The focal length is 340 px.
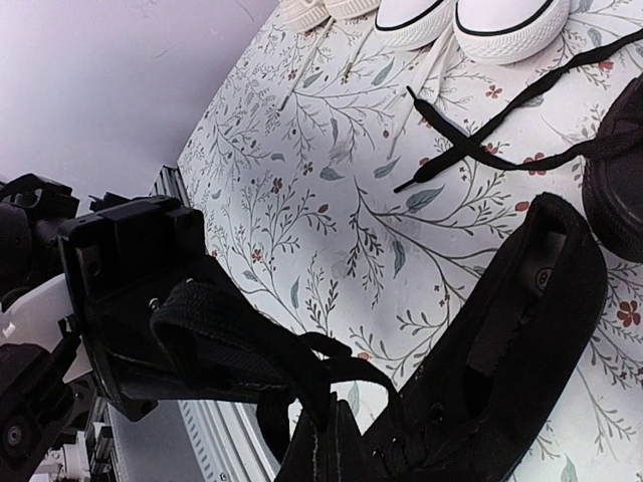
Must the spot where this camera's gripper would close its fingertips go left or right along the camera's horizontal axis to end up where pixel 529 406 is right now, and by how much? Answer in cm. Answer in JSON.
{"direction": "right", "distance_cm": 8.8}

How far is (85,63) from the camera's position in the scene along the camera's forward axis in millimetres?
482

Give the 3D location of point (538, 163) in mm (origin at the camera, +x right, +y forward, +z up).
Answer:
(123, 166, 43)

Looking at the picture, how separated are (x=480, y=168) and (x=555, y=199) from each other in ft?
0.355

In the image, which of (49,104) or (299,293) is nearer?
(299,293)

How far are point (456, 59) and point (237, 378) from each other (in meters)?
0.273

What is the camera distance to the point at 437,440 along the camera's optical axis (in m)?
0.125

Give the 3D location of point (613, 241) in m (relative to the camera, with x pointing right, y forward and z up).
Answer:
(0.132, 0.117, -0.001)

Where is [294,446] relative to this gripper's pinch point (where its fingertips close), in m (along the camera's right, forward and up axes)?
(-0.008, -0.025, 0.005)

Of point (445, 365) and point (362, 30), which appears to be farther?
point (362, 30)

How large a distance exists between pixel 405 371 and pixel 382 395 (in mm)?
25

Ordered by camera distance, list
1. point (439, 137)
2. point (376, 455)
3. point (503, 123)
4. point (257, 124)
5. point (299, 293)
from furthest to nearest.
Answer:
1. point (257, 124)
2. point (299, 293)
3. point (439, 137)
4. point (503, 123)
5. point (376, 455)

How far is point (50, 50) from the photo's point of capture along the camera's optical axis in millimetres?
426

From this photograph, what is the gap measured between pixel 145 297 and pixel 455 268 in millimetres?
175

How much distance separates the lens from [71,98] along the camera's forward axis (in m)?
0.506

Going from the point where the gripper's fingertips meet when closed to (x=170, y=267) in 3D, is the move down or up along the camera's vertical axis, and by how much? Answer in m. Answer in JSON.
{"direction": "up", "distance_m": 0.039}

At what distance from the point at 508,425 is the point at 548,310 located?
53mm

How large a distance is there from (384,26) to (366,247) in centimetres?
19.1

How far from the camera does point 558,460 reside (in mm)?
126

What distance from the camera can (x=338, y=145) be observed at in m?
0.310

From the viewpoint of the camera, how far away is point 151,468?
16.62 inches

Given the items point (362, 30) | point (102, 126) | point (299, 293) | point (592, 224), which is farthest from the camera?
point (102, 126)

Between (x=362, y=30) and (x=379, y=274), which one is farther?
(x=362, y=30)

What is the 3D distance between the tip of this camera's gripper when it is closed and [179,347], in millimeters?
55

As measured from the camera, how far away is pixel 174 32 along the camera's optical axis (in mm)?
536

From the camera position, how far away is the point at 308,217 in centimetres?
31.1

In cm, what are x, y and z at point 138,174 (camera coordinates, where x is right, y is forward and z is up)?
(-41.2, 67.7, 14.3)
